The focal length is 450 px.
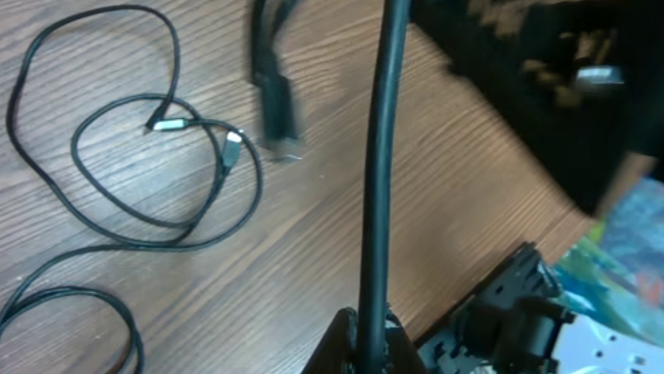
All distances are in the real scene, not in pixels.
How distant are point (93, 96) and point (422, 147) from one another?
36.1cm

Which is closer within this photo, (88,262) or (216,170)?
(88,262)

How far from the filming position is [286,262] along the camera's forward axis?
0.48 m

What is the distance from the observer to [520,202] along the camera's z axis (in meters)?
0.61

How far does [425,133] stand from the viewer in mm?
562

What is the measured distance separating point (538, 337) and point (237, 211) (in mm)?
315

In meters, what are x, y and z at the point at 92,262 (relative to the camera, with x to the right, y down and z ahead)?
(-0.212, 0.067, 0.418)

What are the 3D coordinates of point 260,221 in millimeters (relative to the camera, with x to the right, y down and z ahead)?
(-73, 35, 476)

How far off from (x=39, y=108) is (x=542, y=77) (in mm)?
445

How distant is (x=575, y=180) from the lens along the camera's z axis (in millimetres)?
81

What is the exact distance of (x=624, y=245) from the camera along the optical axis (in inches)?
38.40

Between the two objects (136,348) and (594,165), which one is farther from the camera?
(136,348)

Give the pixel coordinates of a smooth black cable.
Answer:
(382, 147)

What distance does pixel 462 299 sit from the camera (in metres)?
0.56

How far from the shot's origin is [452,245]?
563 millimetres

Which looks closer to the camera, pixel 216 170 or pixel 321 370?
pixel 321 370

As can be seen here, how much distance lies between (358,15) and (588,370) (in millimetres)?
446

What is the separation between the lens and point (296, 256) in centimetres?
48.7
